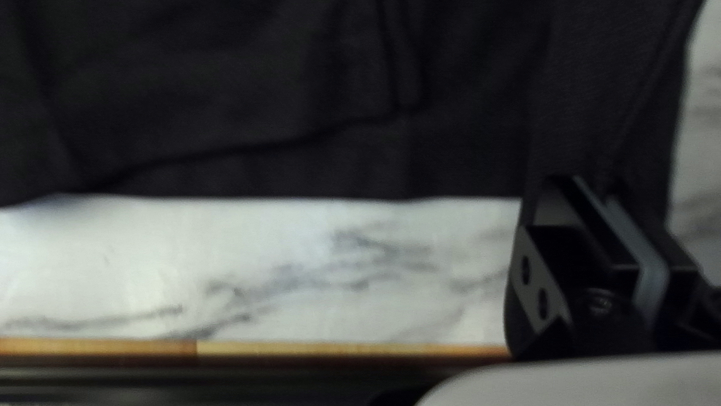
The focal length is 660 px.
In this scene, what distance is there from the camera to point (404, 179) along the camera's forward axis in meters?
0.217

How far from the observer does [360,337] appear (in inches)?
10.07

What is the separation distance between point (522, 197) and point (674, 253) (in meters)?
0.099

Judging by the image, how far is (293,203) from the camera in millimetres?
224

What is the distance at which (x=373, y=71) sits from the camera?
0.194m

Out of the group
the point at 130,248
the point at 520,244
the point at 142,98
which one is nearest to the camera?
the point at 520,244

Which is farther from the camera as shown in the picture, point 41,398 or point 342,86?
point 41,398

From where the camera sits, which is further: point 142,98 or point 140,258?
point 140,258

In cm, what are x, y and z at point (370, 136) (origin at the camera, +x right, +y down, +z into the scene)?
(0.3, -2.1, 20.6)

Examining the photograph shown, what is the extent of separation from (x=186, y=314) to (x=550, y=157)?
137mm

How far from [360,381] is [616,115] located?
5.39 inches

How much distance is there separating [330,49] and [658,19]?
8.8 centimetres

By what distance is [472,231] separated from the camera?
239 millimetres

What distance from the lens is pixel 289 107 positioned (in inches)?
7.76

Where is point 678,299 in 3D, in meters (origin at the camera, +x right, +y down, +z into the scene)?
(0.056, 0.017, 0.123)

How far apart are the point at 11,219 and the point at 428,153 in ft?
0.456

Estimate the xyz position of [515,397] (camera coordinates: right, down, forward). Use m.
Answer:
(0.017, 0.022, 0.077)

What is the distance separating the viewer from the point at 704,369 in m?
0.082

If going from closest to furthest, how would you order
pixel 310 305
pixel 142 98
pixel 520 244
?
pixel 520 244, pixel 142 98, pixel 310 305

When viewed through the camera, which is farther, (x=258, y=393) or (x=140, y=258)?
(x=258, y=393)

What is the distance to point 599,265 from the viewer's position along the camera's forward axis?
126 mm

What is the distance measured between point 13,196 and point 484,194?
0.481ft

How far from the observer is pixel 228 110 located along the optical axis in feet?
0.644
